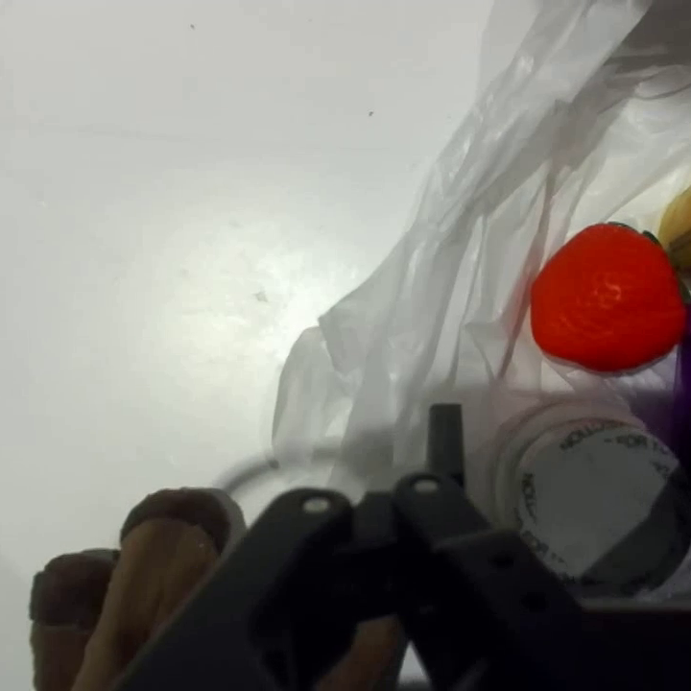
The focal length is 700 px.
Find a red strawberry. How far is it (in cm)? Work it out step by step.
Location: (607, 318)
Opposite edges: (531, 317), (675, 281)
Apparent size = √((675 − 531)² + (317 − 281)²) = 148 px
True size ≈ 4.3 cm
Depth = focal length × true size ÷ apparent size = 700 × 4.3 ÷ 148 = 20.3 cm
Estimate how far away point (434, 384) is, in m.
0.21
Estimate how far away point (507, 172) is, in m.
0.20
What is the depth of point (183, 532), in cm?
20.7
